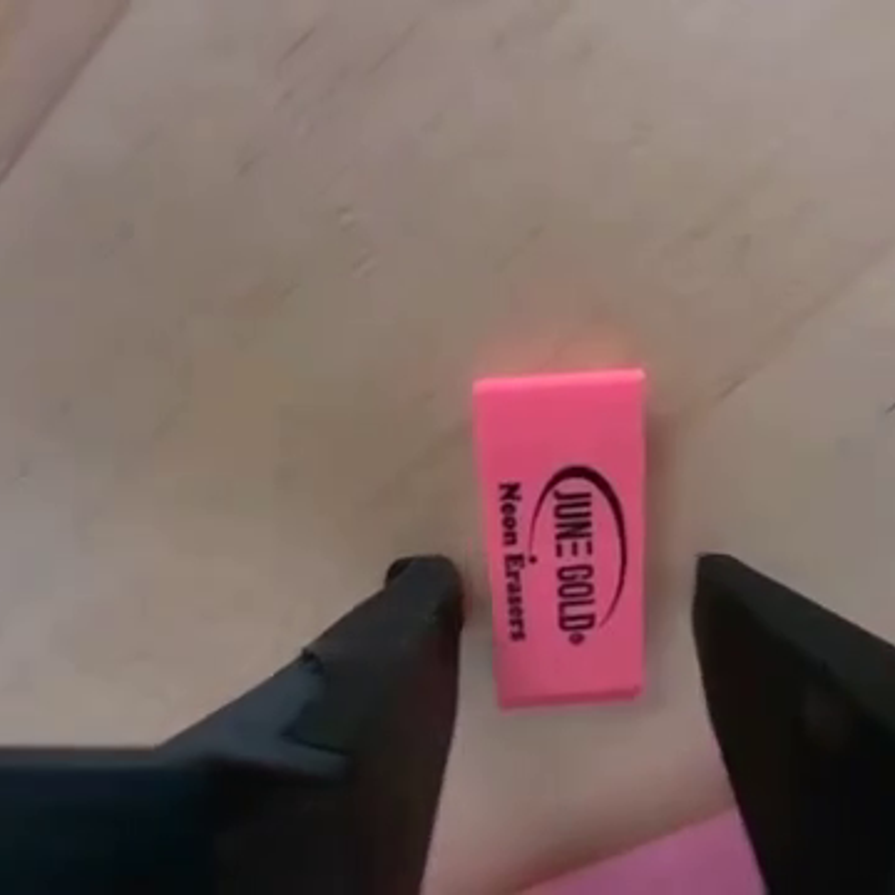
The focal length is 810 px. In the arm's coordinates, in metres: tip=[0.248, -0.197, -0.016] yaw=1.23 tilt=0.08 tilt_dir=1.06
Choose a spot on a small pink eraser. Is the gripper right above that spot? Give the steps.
Small pink eraser: at (558, 423)
Where the gripper would land: (592, 594)
Offset right in the image ≈ -0.005 m
Offset up in the image ≈ 0.027 m
Image right, in the arm's axes = (cos(yaw), sin(yaw)) = (cos(1.23), sin(1.23)) = (0.334, 0.942)
Image up, in the arm's axes = (-sin(yaw), cos(yaw)) = (-0.942, 0.334)
Move = offset right × image right + offset up × image up = -0.005 × (0.334, 0.942) + 0.027 × (-0.942, 0.334) = (-0.027, 0.004) m
Target = tip + move = (0.248, -0.197) + (-0.027, 0.004) = (0.221, -0.193) m
Distance to move = √((-0.027)² + 0.004²) = 0.027 m
Lined up (within 0.02 m)? 0.027 ≥ 0.02, so no
